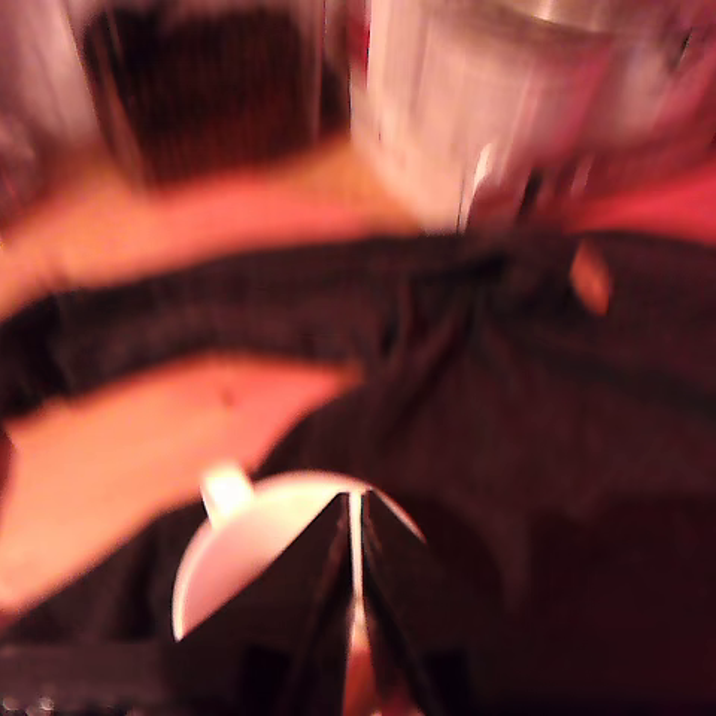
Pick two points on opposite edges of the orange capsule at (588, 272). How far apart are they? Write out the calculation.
Real size ≈ 4.0 cm
Opposite edges: (581, 240), (598, 314)
Size in the image = √((598 - 581)² + (314 - 240)²) = 76 px
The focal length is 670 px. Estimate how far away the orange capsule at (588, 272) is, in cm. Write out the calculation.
Distance from the camera = focal length · real size / size in the image = 670 · 4.0 / 76 = 35.3 cm
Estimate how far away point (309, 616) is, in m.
0.082
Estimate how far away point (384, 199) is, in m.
0.451
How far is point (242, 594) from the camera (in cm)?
8.9
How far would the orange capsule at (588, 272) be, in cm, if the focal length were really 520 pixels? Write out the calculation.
Distance from the camera = focal length · real size / size in the image = 520 · 4.0 / 76 = 27.4 cm
